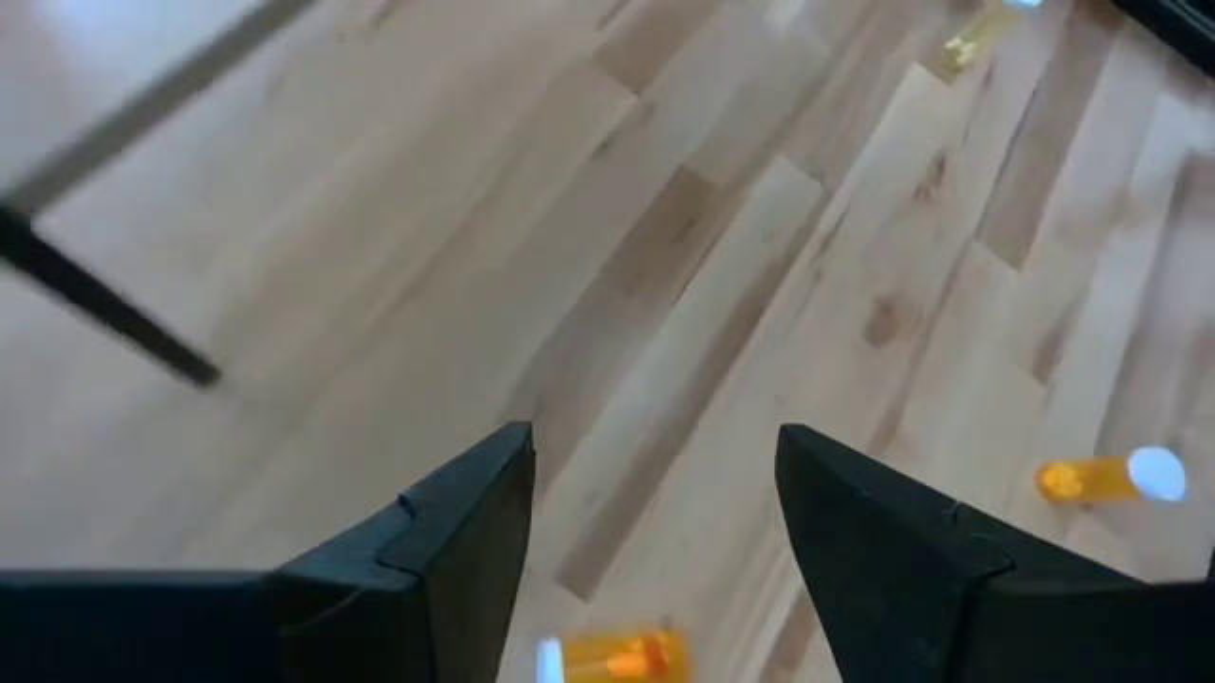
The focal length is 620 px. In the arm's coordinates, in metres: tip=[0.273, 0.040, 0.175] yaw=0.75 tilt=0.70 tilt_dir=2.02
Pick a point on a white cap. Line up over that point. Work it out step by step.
White cap: pixel (1158, 471)
Going straight down, the gripper lands at: (535, 513)
Offset right in the image ≈ 0.304 m
Offset up in the image ≈ 0.020 m
Image right, in the arm's axes = (cos(yaw), sin(yaw)) = (cos(0.75), sin(0.75)) = (0.732, 0.682)
Image up, in the arm's axes = (-sin(yaw), cos(yaw)) = (-0.682, 0.732)
Move = offset right × image right + offset up × image up = 0.304 × (0.732, 0.682) + 0.020 × (-0.682, 0.732) = (0.209, 0.222) m
New position = tip + move = (0.273, 0.040) + (0.209, 0.222) = (0.482, 0.262) m
Distance to move = √(0.209² + 0.222²) = 0.305 m
Lined up before the move (within 0.02 m)? 0.305 ≥ 0.02, so no
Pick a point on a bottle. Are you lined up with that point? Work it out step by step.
Bottle: pixel (593, 653)
Going straight down, the gripper lands at: (535, 513)
Offset right in the image ≈ 0.028 m
Offset up in the image ≈ -0.062 m
Image right, in the arm's axes = (cos(yaw), sin(yaw)) = (cos(0.75), sin(0.75)) = (0.732, 0.682)
Image up, in the arm's axes = (-sin(yaw), cos(yaw)) = (-0.682, 0.732)
Move = offset right × image right + offset up × image up = 0.028 × (0.732, 0.682) + (-0.062) × (-0.682, 0.732) = (0.063, -0.026) m
New position = tip + move = (0.273, 0.040) + (0.063, -0.026) = (0.336, 0.014) m
Distance to move = √(0.063² + (-0.026)²) = 0.068 m
Lined up (within 0.02 m)? 0.068 ≥ 0.02, so no
